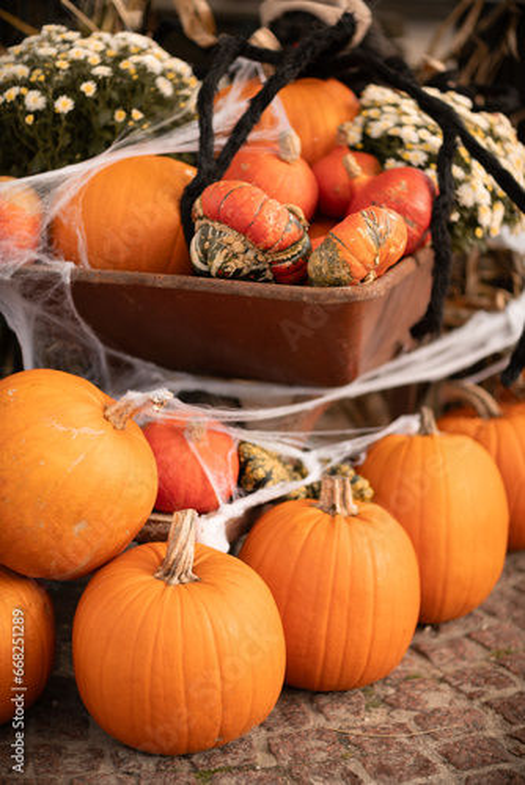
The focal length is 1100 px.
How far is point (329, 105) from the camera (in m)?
1.898
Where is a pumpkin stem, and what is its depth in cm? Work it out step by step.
Location: (179, 550)
Edges: (173, 584), (186, 511)
Size in the image = √((186 - 173)² + (584 - 511)²) = 74 px
Actual size ≈ 9.5 cm
Depth = focal length × actual size / size in the image = 1100 × 9.5 / 74 = 141.2 cm
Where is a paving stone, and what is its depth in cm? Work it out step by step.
Location: (473, 752)
Edges: (439, 752), (506, 752)
Size in the image = 506 - 439 = 67 px
Actual size ≈ 8.8 cm
Depth = focal length × actual size / size in the image = 1100 × 8.8 / 67 = 144.5 cm
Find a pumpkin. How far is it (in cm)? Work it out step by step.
Location: (176, 646)
Edges: (173, 517), (192, 749)
Size in the image = √((192 - 173)² + (749 - 517)²) = 233 px
Actual size ≈ 28.9 cm
Depth = focal length × actual size / size in the image = 1100 × 28.9 / 233 = 136.4 cm
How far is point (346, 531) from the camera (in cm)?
154.3
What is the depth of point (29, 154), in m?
1.765
